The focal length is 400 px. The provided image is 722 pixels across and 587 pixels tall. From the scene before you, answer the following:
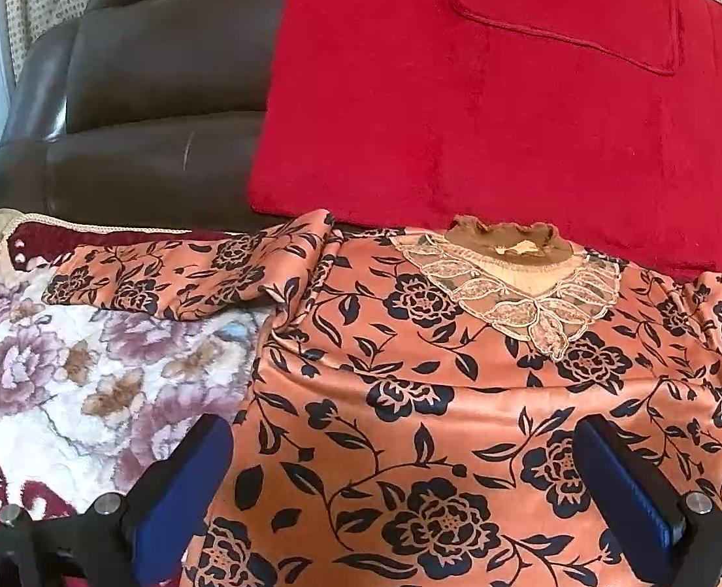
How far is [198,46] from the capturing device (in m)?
0.513

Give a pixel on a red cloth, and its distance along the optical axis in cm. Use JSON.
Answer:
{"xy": [506, 74], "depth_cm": 45.3}

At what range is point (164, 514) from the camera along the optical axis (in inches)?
2.69

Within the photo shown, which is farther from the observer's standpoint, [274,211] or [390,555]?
[274,211]

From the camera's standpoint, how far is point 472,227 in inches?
19.54

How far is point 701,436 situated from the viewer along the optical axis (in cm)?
24.5

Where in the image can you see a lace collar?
[538, 314]

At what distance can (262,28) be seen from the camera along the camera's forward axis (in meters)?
0.496

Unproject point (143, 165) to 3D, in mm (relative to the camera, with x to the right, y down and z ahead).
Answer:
(-354, -203, 555)

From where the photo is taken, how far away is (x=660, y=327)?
1.227 feet

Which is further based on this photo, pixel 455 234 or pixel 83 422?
pixel 455 234

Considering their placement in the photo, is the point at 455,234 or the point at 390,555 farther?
the point at 455,234

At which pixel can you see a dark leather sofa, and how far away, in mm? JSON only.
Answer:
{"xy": [153, 114], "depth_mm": 563}

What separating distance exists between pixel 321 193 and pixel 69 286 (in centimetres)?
36.7

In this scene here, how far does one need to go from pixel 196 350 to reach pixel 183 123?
402 millimetres

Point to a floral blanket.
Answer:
(49, 375)

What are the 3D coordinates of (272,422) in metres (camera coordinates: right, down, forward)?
(-0.068, 0.097, 0.289)

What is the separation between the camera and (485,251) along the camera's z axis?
0.467 metres

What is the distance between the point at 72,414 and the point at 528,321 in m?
0.458

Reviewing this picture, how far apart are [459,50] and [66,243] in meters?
0.651

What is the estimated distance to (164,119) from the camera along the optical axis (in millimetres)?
562
